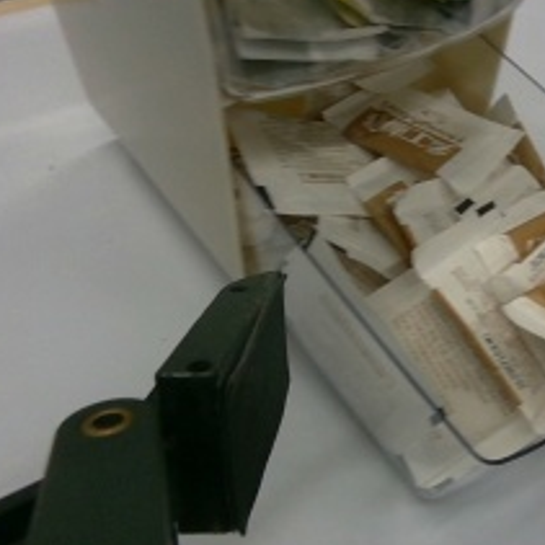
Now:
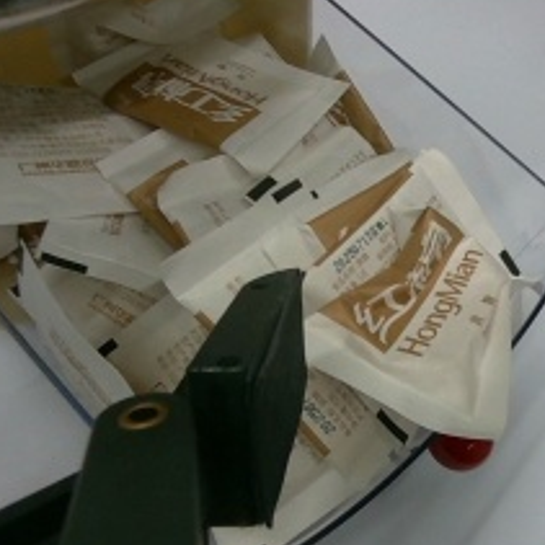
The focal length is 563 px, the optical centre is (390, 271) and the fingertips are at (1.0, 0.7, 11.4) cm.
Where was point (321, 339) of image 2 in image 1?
[528, 315]
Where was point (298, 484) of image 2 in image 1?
[486, 430]
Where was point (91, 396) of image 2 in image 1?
[347, 345]
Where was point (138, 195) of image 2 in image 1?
[372, 203]
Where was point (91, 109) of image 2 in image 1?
[335, 139]
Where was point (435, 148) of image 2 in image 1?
out of view
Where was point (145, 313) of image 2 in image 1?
[381, 289]
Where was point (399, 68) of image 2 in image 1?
out of view
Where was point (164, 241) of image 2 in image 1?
[386, 239]
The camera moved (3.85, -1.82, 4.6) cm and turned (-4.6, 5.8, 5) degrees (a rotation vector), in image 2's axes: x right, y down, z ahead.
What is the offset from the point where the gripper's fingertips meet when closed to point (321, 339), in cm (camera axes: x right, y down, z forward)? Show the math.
Same point in image 1: (528, 315)
Lens distortion: small
Without the rotation = (528, 315) rotated by (4.6, -5.8, -5) degrees = (470, 260)
Shift in x = 470 - 321 = 149 px
Pixels from centre = 470 - 390 = 80 px
Depth = (focal length * move right - pixels from centre * move ahead) / shift = (563 * 3.85 - 80 * 4.6) / 149 = (2167.55 - 368) / 149 = 1799.55 / 149 = 12.1 cm
Right of the camera = (x - centre x) * depth / focal length = (321 - 390) * 12.1 / 563 = -1.5 cm
Down from the camera = (y - centre y) * depth / focal length = (339 - 271) * 12.1 / 563 = 1.5 cm
Offset = (right, down, depth) - fingertips = (-1.5, 1.5, 12.1) - (1.0, 0.7, 11.4) = (-2.5, 0.8, 0.7) cm
Would closing now pinch that exact spot? maybe
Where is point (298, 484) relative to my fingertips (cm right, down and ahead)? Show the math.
Same point in image 1: (486, 430)
Lens distortion: small
Without the rotation = (486, 430) rotated by (4.6, -5.8, -5) degrees = (438, 374)
Shift in x = 438 - 298 = 140 px
Pixels from centre = 438 - 390 = 48 px
Depth = (focal length * move right - pixels from centre * move ahead) / shift = (563 * 3.85 - 48 * 4.6) / 140 = (2167.55 - 220.8) / 140 = 1946.75 / 140 = 13.9 cm
Right of the camera = (x - centre x) * depth / focal length = (298 - 390) * 13.9 / 563 = -2.3 cm
Down from the camera = (y - centre y) * depth / focal length = (484 - 271) * 13.9 / 563 = 5.3 cm
Offset = (right, down, depth) - fingertips = (-2.3, 5.3, 13.9) - (1.0, 0.7, 11.4) = (-3.3, 4.6, 2.5) cm
Would closing now pinch that exact spot? no
